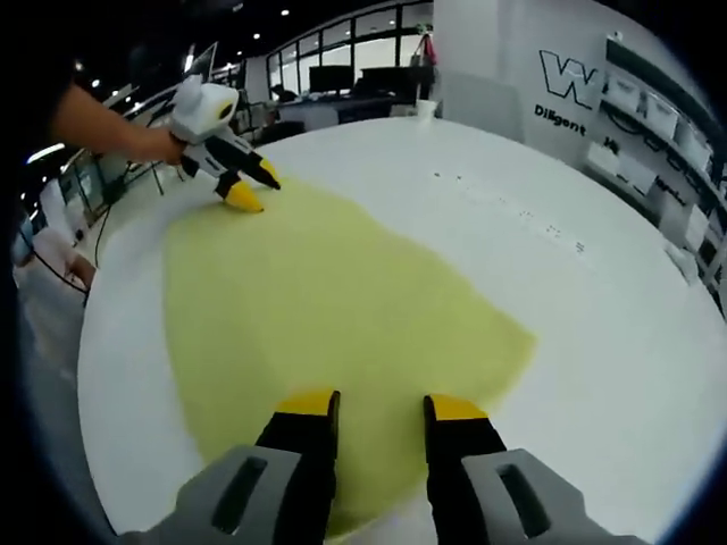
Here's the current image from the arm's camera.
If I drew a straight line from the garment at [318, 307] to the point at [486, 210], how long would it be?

0.224 m

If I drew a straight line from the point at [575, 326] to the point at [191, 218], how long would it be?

0.471 m

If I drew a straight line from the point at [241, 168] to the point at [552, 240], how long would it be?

0.413 m

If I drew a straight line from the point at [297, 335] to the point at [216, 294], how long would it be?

0.090 m

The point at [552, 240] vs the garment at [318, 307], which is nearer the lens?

The garment at [318, 307]

